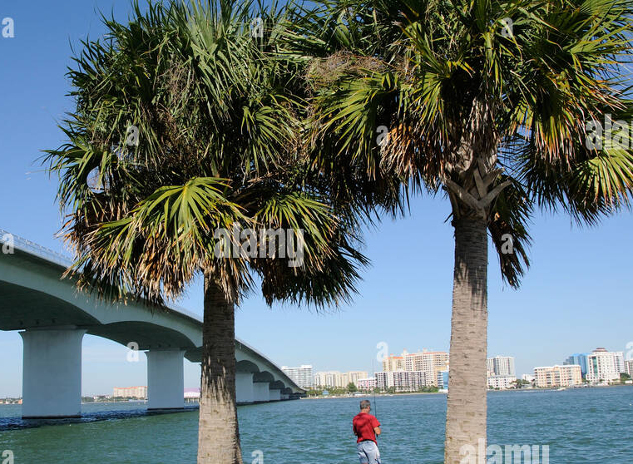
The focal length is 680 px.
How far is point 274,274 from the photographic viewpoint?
385 inches

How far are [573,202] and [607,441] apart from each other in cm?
2940

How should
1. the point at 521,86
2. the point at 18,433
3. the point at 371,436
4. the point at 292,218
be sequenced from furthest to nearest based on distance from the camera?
the point at 18,433
the point at 371,436
the point at 292,218
the point at 521,86

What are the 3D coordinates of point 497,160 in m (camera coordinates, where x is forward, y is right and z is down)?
(8.43, 2.15, -0.84)

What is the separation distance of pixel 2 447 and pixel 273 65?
33741 mm

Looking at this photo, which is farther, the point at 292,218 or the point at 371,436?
the point at 371,436

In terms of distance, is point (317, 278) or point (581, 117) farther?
point (317, 278)

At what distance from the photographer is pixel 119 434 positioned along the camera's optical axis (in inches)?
1731

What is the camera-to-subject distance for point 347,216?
32.1ft

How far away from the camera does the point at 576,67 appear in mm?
6986

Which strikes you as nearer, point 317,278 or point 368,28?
point 368,28

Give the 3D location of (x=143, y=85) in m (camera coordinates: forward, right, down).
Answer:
(9.13, -2.35, -1.98)

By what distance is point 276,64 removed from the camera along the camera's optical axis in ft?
30.1

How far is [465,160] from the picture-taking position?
797 cm

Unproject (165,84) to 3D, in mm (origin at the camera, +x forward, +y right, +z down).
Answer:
(9113, -2037, -1979)

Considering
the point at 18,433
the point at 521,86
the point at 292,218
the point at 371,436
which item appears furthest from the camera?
the point at 18,433

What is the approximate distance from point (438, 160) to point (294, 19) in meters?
3.24

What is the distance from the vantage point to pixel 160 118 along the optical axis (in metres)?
9.33

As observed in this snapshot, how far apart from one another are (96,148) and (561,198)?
20.8 ft

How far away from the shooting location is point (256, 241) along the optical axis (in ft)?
28.3

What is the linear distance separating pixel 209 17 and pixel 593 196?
5.44 m

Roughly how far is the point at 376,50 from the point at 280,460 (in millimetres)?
21571

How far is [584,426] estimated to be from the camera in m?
45.9
